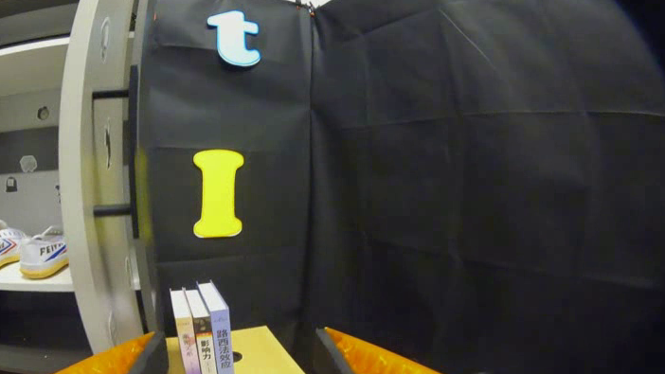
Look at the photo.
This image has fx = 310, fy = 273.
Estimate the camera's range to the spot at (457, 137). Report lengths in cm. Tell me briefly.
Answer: Close to 72.8cm.
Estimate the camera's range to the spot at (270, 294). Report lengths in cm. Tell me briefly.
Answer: Close to 103.5cm.
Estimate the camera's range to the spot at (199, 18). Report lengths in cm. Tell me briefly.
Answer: Close to 84.3cm.
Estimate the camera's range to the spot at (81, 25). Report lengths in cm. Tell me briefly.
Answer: Close to 12.7cm.
